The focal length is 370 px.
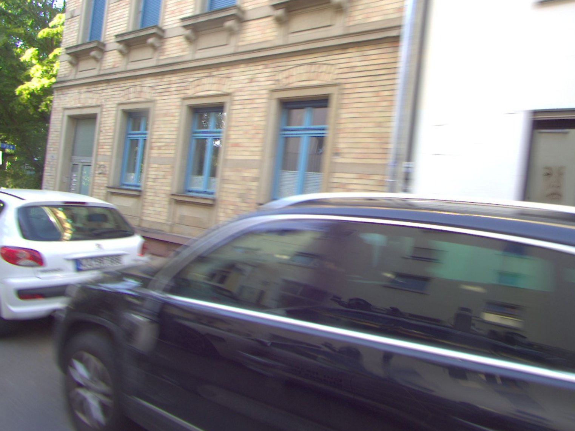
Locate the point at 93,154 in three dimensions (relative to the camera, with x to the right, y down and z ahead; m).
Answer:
(-4.86, -1.48, 9.83)

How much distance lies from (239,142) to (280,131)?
84 cm

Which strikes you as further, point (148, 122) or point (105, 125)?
point (148, 122)

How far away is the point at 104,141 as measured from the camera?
31.6 feet

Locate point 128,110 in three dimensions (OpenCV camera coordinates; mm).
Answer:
(-3704, -2380, 9139)

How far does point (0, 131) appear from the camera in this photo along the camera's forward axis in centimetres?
1879

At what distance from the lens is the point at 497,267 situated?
1.27 meters

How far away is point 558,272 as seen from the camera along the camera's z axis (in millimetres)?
1137

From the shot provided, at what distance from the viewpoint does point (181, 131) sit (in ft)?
26.3

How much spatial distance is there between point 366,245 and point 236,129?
19.4 ft

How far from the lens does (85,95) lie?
10.3m

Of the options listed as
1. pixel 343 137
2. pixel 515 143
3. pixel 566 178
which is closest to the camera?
pixel 515 143

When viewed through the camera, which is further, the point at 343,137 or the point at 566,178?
the point at 566,178

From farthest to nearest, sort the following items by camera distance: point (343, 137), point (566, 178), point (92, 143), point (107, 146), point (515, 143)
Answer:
point (92, 143) → point (107, 146) → point (566, 178) → point (343, 137) → point (515, 143)

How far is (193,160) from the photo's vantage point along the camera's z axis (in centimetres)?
814

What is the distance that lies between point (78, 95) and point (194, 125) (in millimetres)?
4418

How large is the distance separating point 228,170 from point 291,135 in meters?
1.40

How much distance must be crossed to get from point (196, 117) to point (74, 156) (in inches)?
191

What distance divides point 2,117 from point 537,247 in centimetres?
2229

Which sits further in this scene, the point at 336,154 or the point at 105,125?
the point at 105,125

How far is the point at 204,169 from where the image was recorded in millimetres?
7822

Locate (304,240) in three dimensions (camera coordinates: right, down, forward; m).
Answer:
(0.08, 0.11, 1.65)

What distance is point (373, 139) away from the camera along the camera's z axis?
17.9 feet
